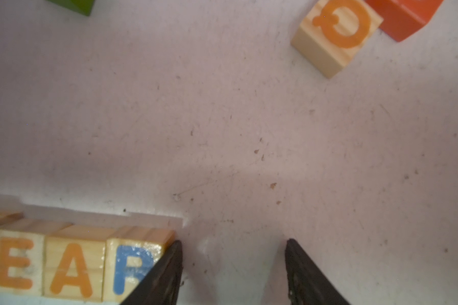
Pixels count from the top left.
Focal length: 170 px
(1) Tell me whether the block @ (335, 29) sits left of the fingers.
Solution: No.
(2) What depth does the camera see the block @ (335, 29) at?
Solution: The depth is 85 millimetres.
(3) To aim straight at the block @ (335, 29), how far up or down in the gripper's frame should the gripper travel?
Solution: 101 millimetres up in the wrist view.
